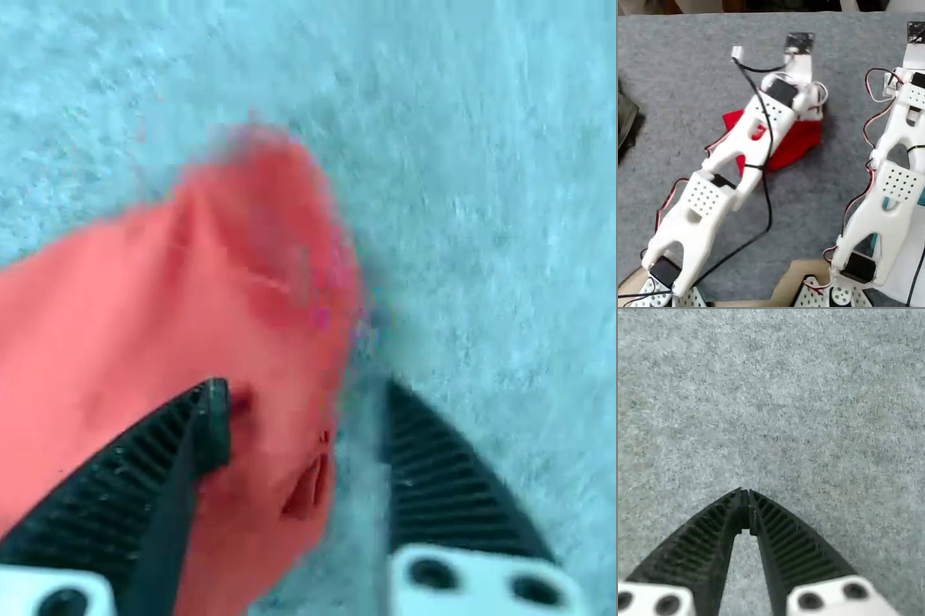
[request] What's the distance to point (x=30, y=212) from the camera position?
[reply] That's 17.0 centimetres.
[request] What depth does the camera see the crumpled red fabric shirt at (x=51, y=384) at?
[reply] It's about 15.1 centimetres away.
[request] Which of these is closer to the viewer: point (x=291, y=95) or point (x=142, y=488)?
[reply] Point (x=142, y=488).
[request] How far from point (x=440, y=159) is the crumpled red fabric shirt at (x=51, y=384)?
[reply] Somewhere around 14.5 centimetres.
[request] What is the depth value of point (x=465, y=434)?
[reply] Maybe 20.7 centimetres.
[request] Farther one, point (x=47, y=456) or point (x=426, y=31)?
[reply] Point (x=426, y=31) is the more distant one.
